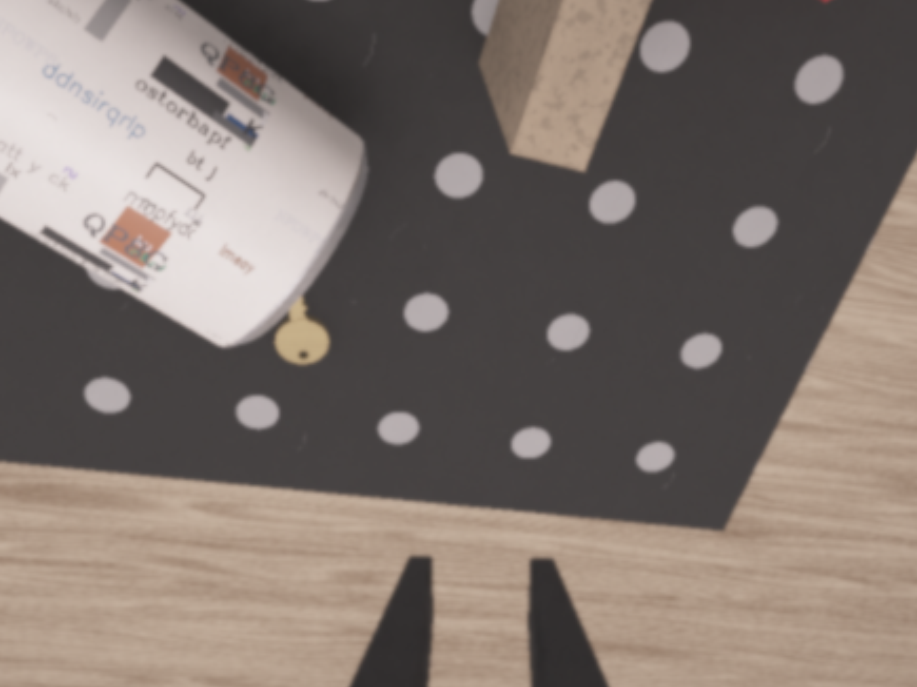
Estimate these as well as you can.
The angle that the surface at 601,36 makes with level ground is 0 deg.
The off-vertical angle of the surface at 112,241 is 72 deg.
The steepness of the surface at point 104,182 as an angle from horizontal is 4 deg.
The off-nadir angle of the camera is 35 deg.
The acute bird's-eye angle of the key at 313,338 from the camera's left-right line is 73 deg.
